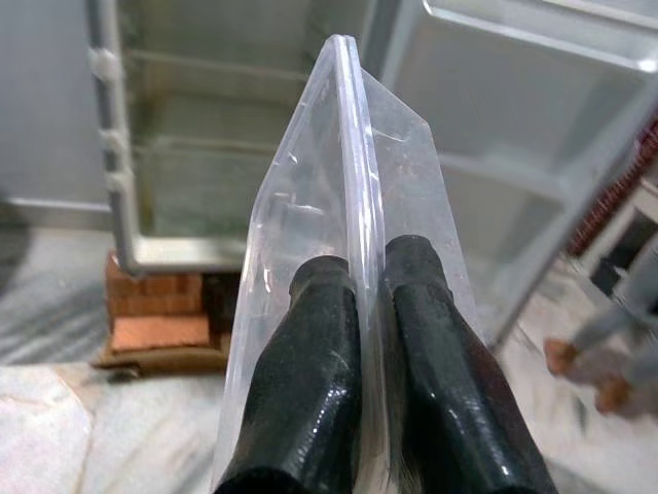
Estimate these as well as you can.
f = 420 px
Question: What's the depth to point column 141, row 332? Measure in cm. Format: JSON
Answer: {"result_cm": 90.8}

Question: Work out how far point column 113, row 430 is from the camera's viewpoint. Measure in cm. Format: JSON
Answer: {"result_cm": 80.5}

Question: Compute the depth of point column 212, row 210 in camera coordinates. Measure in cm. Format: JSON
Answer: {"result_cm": 90.2}

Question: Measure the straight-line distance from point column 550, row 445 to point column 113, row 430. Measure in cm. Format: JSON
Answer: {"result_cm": 96.3}

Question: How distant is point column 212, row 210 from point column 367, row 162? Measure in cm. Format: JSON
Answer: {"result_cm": 84.2}

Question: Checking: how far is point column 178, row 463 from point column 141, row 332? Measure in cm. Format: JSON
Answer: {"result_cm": 28.3}

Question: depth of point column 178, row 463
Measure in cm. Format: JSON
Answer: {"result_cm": 78.3}

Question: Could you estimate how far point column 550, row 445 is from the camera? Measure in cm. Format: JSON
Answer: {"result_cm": 96.6}

